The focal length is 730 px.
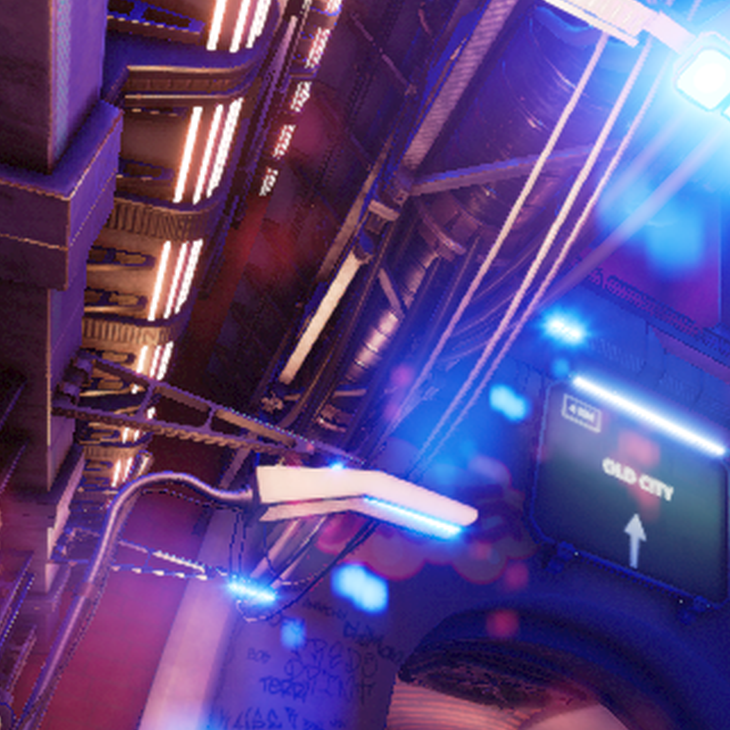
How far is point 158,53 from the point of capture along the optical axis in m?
5.24

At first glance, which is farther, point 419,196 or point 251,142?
point 251,142

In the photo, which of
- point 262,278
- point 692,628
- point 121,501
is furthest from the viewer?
point 692,628

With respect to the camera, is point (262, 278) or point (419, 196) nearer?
point (419, 196)

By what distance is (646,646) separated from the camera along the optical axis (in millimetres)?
21513

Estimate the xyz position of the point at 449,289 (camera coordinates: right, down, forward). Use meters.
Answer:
(1.06, -0.84, 8.96)

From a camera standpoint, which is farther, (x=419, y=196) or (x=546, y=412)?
(x=546, y=412)

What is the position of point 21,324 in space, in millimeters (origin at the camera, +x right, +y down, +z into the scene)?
(-2353, -226, 5493)

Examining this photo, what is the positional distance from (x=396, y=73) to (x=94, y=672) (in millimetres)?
14157

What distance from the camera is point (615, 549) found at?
2047 cm

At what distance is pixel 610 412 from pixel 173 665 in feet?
51.2

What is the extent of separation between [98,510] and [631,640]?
16.8m

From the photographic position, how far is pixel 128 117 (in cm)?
567

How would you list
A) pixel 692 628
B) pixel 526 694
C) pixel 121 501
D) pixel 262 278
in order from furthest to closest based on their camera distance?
1. pixel 526 694
2. pixel 692 628
3. pixel 262 278
4. pixel 121 501

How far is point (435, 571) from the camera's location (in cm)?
1874

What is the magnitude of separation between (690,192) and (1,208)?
49.6 m

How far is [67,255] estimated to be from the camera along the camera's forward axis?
4671 millimetres

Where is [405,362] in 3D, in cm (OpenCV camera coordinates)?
(69, 3, 1156)

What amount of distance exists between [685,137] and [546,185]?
7.93ft

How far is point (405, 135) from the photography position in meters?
9.04

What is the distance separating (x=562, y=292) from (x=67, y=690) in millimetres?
15280

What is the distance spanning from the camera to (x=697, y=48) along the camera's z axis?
339 cm

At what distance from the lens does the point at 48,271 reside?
4.80 metres
